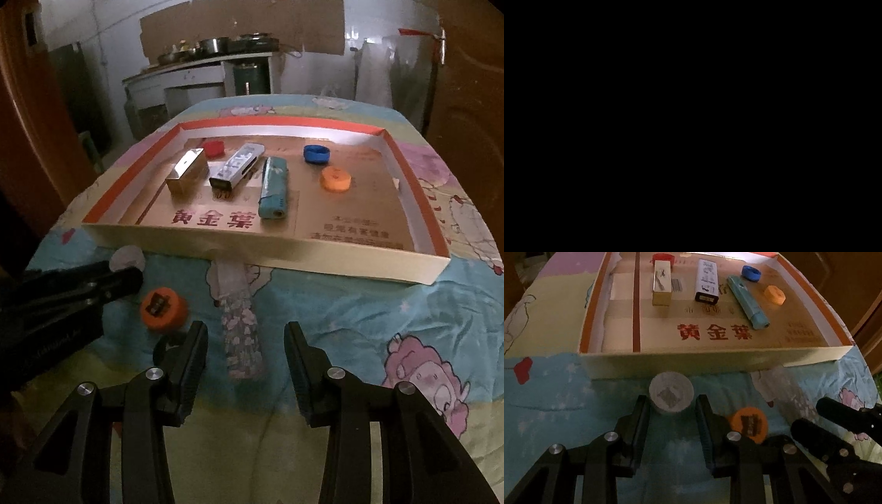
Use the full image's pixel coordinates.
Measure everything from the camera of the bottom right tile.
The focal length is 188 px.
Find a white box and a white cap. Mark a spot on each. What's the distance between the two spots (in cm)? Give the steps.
White box: at (707, 280), depth ≈ 19.9 cm
White cap: at (672, 394), depth ≈ 12.4 cm
Difference in the image plane ≈ 11.5 cm
Depth difference = 19.9 - 12.4 = 7.5 cm
Straight-line distance = √(difference in the image plane² + depth difference²) = √(11.5² + 7.5²) = 13.7 cm
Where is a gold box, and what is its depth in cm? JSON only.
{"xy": [662, 286], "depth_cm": 17.3}
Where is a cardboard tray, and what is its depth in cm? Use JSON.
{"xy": [707, 361], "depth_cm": 12.9}
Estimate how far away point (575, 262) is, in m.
0.23
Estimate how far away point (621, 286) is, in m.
0.20
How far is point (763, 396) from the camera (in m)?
0.14
